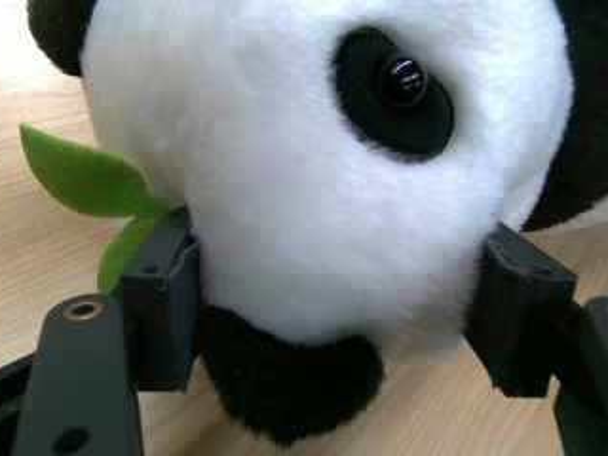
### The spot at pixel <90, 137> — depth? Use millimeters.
156 mm or so.

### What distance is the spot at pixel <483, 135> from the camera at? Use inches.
3.4 in, roughly.

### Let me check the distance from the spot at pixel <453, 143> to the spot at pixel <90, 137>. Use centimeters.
Approximately 13.4 cm.

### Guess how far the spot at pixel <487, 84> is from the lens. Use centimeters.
Roughly 8.5 cm from the viewpoint.

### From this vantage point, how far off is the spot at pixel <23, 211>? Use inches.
About 5.2 in from the camera.

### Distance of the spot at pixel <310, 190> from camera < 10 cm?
Yes

